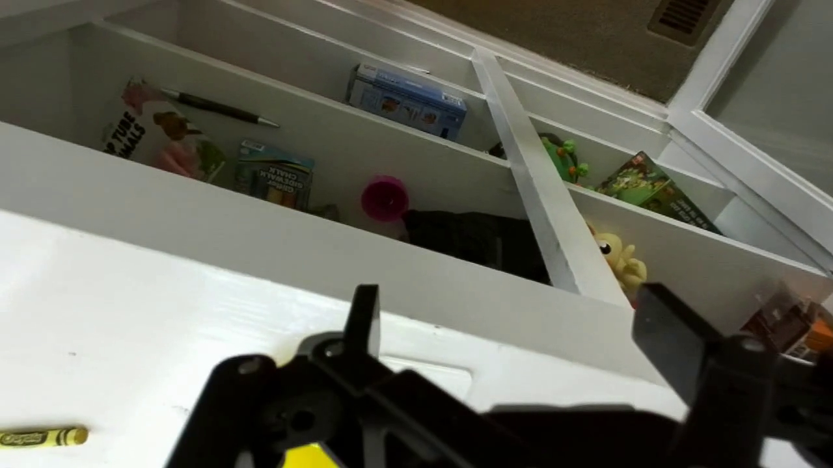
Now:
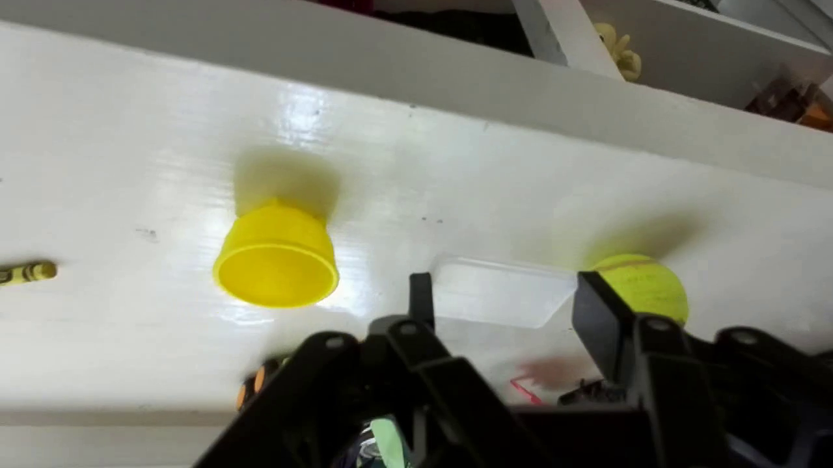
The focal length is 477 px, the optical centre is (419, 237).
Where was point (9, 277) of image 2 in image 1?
[43, 439]
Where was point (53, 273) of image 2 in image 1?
[84, 439]
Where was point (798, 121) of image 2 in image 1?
[804, 336]
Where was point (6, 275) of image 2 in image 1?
[40, 437]
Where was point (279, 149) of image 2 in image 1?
hidden
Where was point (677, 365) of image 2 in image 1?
on the gripper
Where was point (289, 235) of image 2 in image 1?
hidden
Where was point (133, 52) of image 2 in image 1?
[219, 270]
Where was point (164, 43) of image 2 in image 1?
[245, 264]
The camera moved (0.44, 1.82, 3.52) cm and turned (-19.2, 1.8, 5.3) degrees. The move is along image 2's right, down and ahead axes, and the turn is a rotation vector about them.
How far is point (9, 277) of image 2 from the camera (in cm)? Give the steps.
Match in image 1: (43, 439)
Lens distortion: small
Without the rotation = (43, 439) rotated by (19.2, -1.8, -5.3) degrees = (65, 302)
Parallax in x = 65 − 9 = 56 px
Pixels from centre = 65 − 419 = -354 px
Depth = (focal length × move right − pixels from centre × move ahead) ÷ parallax = (477 × 0.44 − (-354) × 3.52) ÷ 56 = (209.88 − (-1246.08)) ÷ 56 = 1455.96 ÷ 56 = 26.0 cm
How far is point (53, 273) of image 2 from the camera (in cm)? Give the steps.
Match in image 1: (84, 439)
Lens distortion: small
Without the rotation = (84, 439) rotated by (19.2, -1.8, -5.3) degrees = (104, 299)
Parallax in x = 104 − 53 = 51 px
Pixels from centre = 104 − 419 = -315 px
Depth = (focal length × move right − pixels from centre × move ahead) ÷ parallax = (477 × 0.44 − (-315) × 3.52) ÷ 51 = (209.88 − (-1108.8)) ÷ 51 = 1318.68 ÷ 51 = 25.9 cm
